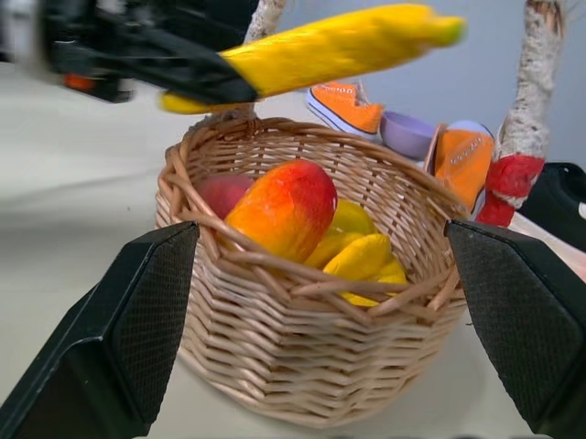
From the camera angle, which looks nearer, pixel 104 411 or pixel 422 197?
pixel 104 411

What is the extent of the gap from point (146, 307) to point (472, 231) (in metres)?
0.078

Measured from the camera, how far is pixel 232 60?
18.6 cm

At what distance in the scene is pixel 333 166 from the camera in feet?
1.027

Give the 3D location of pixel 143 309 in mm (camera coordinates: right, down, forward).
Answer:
(-26, 17, 66)

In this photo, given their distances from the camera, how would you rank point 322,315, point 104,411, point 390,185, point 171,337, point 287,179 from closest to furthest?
1. point 104,411
2. point 171,337
3. point 322,315
4. point 287,179
5. point 390,185

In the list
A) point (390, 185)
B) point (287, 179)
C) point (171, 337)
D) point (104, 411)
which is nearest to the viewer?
point (104, 411)

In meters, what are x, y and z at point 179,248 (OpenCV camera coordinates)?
(-0.026, 0.007, 0.087)

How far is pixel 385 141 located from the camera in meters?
0.695

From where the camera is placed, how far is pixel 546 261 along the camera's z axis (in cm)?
7.1

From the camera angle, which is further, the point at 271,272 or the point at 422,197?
the point at 422,197

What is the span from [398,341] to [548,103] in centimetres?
11.9

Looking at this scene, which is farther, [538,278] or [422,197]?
[422,197]

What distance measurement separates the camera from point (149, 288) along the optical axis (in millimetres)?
69

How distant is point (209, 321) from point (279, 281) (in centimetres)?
4.7

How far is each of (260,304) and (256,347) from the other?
2.7cm

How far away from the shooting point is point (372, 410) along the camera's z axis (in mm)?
194

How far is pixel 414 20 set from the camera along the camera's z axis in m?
0.168

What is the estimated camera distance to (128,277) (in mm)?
66

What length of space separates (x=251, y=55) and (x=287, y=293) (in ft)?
0.404

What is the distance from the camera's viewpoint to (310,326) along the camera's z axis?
148 millimetres

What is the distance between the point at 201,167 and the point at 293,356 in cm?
14.6

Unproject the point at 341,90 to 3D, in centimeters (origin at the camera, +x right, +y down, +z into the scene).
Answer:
(10.8, -25.7, 72.0)
